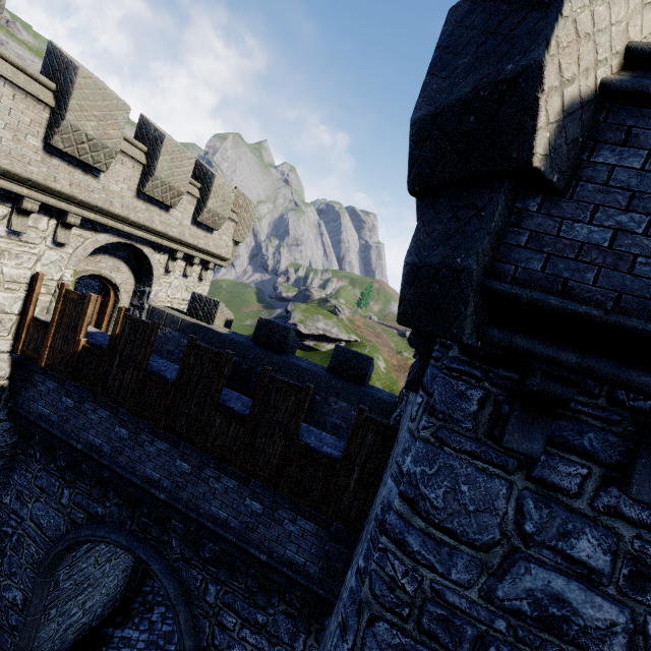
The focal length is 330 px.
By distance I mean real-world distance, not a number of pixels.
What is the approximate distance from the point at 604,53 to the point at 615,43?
16cm

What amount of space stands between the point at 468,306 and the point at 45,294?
10.9 m

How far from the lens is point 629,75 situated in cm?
250

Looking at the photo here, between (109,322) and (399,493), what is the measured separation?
12.2 meters

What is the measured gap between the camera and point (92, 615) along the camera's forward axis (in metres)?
11.5

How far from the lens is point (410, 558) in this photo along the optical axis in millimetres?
3316

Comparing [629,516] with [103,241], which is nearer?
[629,516]

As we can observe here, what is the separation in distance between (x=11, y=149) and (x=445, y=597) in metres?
10.9

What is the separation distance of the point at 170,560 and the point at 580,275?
1002cm

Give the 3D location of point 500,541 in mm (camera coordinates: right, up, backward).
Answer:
(1669, -2056, -3096)

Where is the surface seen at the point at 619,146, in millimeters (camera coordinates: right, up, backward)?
(2276, 1380, -2516)

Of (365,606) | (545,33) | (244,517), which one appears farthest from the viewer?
(244,517)

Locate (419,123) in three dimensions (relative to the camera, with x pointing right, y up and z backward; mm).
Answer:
(935, 2006, -3234)

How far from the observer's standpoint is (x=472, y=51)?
9.18ft

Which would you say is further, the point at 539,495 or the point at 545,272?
the point at 539,495

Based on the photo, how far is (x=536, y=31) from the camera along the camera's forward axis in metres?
2.28

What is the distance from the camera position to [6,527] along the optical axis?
9.52 m

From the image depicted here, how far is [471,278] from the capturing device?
8.79 feet

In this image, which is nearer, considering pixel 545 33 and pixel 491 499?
pixel 545 33

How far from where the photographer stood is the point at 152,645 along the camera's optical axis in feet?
39.2

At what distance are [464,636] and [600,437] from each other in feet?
7.59

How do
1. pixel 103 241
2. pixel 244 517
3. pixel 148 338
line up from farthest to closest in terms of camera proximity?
pixel 103 241
pixel 148 338
pixel 244 517

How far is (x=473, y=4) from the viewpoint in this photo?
9.68 ft
